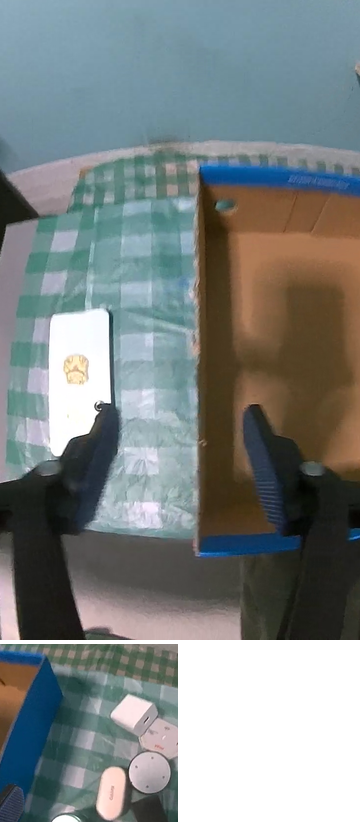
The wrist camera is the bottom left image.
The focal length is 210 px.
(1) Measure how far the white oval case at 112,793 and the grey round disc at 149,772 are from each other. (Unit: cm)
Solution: 5.7 centimeters
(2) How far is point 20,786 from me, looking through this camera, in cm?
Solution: 27.3 centimeters
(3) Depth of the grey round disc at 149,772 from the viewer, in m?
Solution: 0.270 meters
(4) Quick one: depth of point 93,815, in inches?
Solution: 11.3 inches
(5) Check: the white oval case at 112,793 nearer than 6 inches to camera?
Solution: no
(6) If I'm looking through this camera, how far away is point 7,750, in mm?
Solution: 221 millimeters
